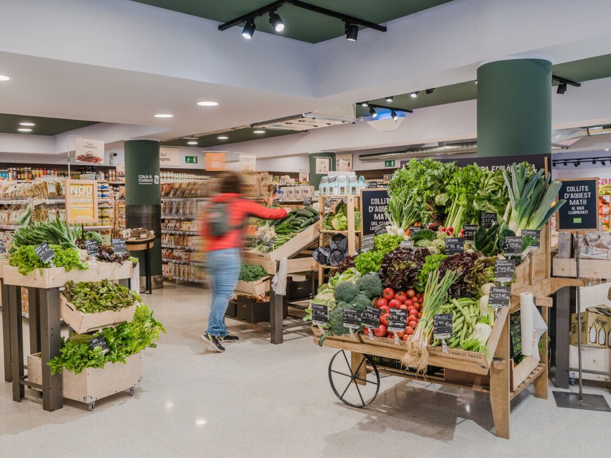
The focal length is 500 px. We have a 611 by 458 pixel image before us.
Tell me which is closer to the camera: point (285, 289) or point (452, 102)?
point (285, 289)

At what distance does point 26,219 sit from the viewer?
5153mm

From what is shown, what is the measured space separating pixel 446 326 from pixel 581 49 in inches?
131

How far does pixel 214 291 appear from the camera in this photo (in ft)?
17.7

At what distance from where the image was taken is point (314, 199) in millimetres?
10350

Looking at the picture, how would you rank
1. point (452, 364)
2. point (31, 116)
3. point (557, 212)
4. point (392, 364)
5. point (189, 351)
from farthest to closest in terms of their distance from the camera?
1. point (31, 116)
2. point (189, 351)
3. point (557, 212)
4. point (392, 364)
5. point (452, 364)

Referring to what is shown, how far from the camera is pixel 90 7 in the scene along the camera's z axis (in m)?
4.73

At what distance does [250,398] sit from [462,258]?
2054 millimetres

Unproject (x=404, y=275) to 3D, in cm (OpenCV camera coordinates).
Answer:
(64, 30, 327)

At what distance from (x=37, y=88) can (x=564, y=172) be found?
667 inches

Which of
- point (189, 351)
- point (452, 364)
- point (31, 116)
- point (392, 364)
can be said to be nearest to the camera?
point (452, 364)

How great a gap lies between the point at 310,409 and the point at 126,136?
23.8ft

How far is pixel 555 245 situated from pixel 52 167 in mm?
13362

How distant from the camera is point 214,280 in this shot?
532 centimetres

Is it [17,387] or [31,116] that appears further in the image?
[31,116]

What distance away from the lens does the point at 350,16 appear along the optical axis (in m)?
5.38

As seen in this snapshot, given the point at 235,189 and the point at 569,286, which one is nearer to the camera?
the point at 569,286

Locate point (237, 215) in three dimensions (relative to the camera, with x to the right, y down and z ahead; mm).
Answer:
(-700, -135, 5167)

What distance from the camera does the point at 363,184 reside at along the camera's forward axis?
724cm

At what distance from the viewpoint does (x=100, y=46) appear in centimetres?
479

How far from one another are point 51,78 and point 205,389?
142 inches

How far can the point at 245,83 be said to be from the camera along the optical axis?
19.1 ft

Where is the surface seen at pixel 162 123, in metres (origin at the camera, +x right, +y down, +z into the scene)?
(-2.40, -1.76, 8.47)
